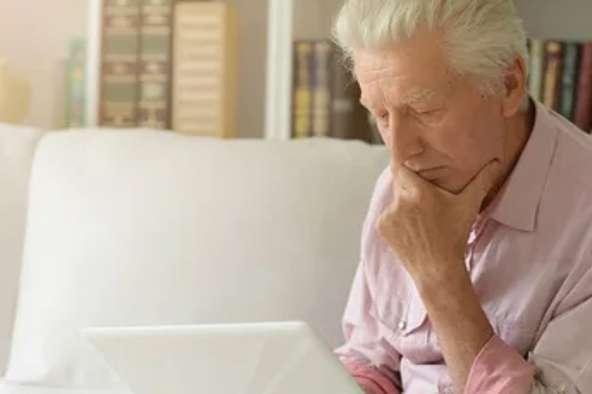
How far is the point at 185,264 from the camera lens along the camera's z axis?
225 cm

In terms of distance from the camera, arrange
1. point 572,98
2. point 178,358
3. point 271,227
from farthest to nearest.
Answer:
point 572,98 → point 271,227 → point 178,358

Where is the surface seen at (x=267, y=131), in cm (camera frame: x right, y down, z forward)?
(-6, -13, 296)

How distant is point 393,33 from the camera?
168 centimetres

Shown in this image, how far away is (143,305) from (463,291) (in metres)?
0.72

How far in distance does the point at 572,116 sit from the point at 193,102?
764 millimetres

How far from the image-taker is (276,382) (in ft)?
4.84

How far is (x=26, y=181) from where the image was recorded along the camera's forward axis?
8.08ft

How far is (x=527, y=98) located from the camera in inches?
71.3

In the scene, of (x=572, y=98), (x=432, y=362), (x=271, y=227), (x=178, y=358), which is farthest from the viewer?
(x=572, y=98)

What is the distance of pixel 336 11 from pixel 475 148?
1476 millimetres

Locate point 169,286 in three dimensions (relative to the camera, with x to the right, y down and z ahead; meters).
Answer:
(-0.19, 0.14, 2.24)

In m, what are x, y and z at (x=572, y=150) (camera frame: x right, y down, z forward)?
(0.33, -0.06, 1.75)

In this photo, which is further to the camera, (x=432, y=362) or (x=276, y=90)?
(x=276, y=90)

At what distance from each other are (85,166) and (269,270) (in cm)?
39

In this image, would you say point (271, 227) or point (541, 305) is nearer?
point (541, 305)

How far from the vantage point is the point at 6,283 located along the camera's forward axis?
241cm

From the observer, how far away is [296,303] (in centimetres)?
219

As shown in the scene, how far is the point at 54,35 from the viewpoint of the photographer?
3.35 meters

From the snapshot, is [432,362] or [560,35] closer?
[432,362]

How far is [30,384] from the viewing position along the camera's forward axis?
7.62 feet

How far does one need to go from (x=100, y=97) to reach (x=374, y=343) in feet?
4.28

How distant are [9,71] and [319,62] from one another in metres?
0.69
